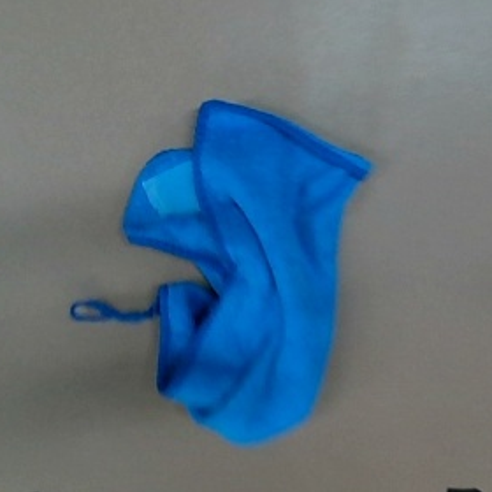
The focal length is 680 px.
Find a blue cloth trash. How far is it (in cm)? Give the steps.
Position in the image: (245, 204)
Edge pixels: (172, 398), (307, 132)
Apparent size = √((307 − 172)² + (398 − 132)²) = 298 px
True size ≈ 15.8 cm
Distance = focal length × true size / apparent size = 680 × 15.8 / 298 = 36.1 cm
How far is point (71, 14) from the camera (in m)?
0.343
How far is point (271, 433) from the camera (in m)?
0.379
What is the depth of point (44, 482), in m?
0.399
